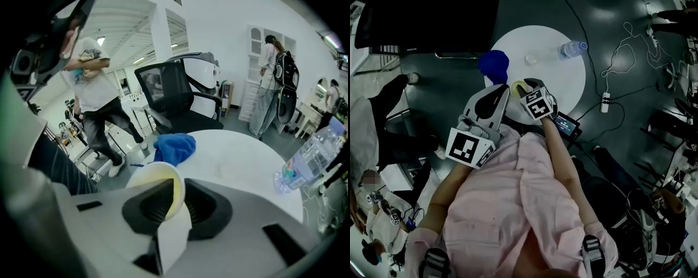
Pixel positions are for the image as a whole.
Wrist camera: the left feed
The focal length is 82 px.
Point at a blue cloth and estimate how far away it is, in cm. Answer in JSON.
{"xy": [175, 147], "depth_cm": 22.0}
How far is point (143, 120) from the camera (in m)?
2.07
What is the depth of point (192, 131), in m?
0.66
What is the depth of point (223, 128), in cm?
127.5
